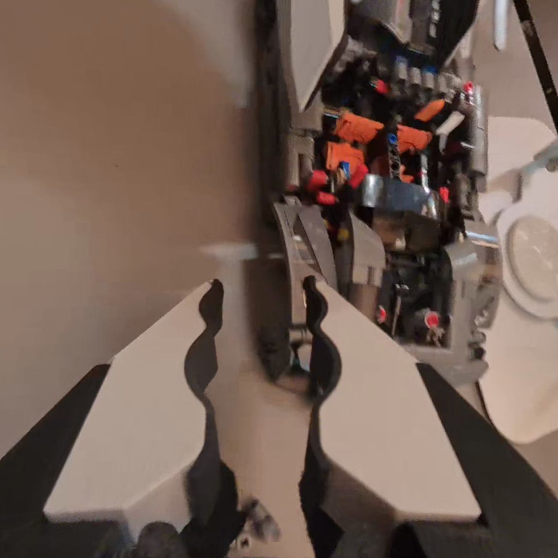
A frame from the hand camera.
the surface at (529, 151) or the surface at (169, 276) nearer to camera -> the surface at (169, 276)
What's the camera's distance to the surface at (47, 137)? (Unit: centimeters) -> roughly 18.2 cm
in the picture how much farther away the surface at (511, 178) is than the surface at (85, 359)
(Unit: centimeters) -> roughly 15.0 cm
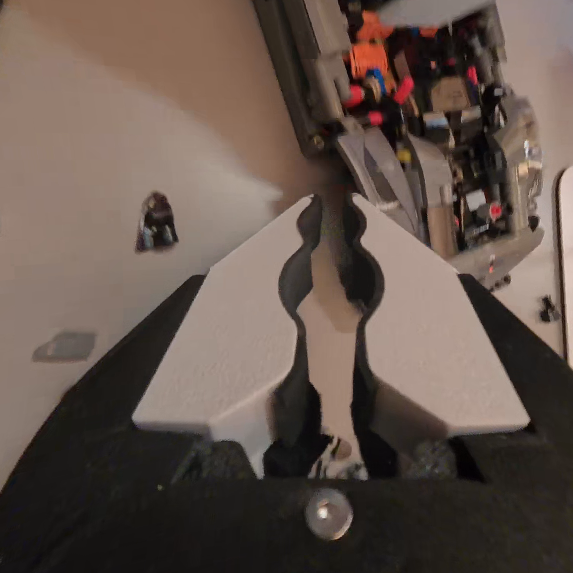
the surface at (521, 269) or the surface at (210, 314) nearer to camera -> the surface at (210, 314)
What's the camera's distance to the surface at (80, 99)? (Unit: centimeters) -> roughly 15.5 cm
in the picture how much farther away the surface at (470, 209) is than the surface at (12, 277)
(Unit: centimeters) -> roughly 3.6 cm
